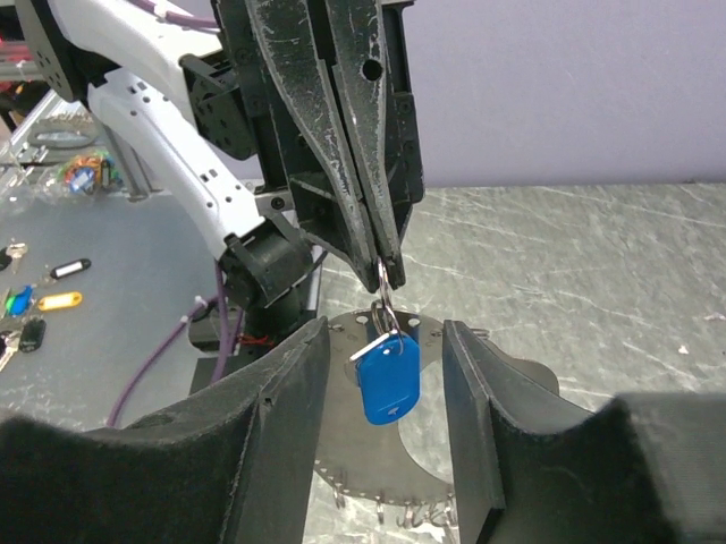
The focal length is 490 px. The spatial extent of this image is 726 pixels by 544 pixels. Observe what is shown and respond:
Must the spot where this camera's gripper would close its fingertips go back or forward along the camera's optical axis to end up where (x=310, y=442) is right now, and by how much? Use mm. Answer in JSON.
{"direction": "back", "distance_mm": 34}

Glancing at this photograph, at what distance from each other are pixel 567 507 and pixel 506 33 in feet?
2.286

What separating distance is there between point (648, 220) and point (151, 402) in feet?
2.316

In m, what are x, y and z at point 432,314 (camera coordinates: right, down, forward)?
(0.087, 0.052, 0.604)

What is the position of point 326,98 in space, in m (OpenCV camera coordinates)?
(-0.013, -0.062, 0.178)

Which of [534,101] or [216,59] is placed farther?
[534,101]

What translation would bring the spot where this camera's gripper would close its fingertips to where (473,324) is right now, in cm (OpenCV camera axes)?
(12.7, 4.6, 43.9)

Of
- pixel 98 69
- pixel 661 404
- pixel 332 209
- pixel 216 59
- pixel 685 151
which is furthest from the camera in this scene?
pixel 685 151

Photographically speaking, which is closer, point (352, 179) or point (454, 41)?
point (352, 179)

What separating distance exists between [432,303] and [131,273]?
1.314 feet

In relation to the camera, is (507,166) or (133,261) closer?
(133,261)

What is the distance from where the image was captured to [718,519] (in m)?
0.027

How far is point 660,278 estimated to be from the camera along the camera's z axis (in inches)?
24.50

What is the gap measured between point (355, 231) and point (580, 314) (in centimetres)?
51.2

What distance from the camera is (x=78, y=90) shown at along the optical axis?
47.3cm

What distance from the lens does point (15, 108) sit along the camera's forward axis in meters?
1.220

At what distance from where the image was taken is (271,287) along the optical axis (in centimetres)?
49.2

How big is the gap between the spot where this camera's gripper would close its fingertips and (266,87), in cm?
11.6

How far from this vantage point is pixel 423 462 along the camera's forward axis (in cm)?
47.8

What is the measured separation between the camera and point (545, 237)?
2.258 feet

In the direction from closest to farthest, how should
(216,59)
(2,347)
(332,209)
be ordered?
1. (332,209)
2. (216,59)
3. (2,347)

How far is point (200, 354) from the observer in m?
0.579

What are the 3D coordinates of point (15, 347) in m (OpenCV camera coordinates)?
(-0.400, 0.087, 0.601)

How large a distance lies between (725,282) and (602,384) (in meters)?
0.259

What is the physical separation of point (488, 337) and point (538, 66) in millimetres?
385

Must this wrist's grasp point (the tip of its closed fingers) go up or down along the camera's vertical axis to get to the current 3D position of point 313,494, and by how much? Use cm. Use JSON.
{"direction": "down", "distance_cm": 19.0}

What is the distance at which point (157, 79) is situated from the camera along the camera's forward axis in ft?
1.234
